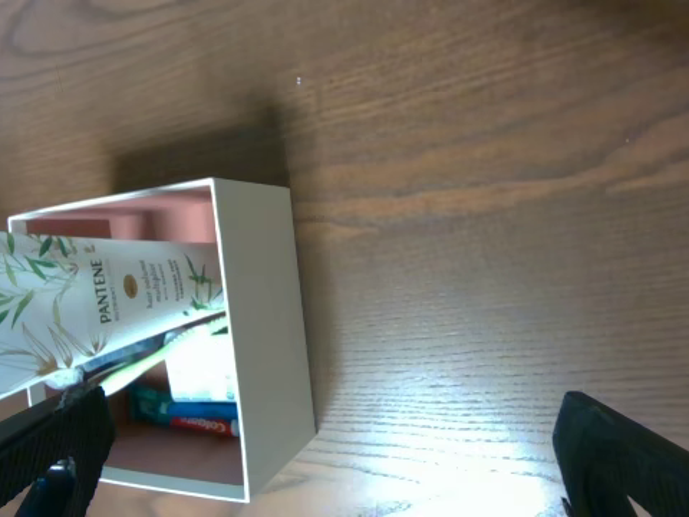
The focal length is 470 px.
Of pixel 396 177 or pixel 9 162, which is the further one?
pixel 9 162

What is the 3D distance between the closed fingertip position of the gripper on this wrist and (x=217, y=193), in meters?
0.20

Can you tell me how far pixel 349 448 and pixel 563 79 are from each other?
28.3cm

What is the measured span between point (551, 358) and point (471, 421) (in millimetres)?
67

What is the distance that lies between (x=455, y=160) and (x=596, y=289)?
0.374 feet

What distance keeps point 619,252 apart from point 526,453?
0.14 m

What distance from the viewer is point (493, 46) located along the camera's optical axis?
0.29 metres

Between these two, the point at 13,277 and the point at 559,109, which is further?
the point at 559,109

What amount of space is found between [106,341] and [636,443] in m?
0.23

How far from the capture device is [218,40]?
0.36 meters

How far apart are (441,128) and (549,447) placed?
0.21 m

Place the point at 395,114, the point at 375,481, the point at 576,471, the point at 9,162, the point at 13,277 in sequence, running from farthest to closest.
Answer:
1. the point at 9,162
2. the point at 375,481
3. the point at 395,114
4. the point at 13,277
5. the point at 576,471

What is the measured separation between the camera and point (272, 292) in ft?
1.02

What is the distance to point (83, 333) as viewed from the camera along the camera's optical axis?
0.22m

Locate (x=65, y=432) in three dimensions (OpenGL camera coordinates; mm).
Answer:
(-46, -29, -75)

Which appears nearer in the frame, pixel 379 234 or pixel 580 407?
pixel 580 407

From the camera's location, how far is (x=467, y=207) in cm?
30.2

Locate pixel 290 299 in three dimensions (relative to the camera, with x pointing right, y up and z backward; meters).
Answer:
(-0.039, -0.029, -0.335)

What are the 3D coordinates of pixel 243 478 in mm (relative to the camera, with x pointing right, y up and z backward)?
(-62, -134, -281)

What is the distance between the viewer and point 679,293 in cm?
26.3

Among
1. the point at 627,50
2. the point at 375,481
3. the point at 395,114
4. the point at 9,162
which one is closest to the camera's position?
the point at 627,50

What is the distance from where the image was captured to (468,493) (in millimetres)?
314

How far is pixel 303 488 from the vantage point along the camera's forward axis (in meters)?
0.36

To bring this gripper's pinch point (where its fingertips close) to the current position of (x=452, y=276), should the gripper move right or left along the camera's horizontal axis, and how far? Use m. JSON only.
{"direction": "right", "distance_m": 0.075}

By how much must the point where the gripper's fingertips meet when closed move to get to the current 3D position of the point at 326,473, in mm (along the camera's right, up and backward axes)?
(-10, -128, -258)

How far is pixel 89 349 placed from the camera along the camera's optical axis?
0.22 metres

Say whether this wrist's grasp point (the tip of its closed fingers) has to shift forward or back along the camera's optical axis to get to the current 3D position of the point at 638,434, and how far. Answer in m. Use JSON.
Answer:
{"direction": "back", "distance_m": 0.017}
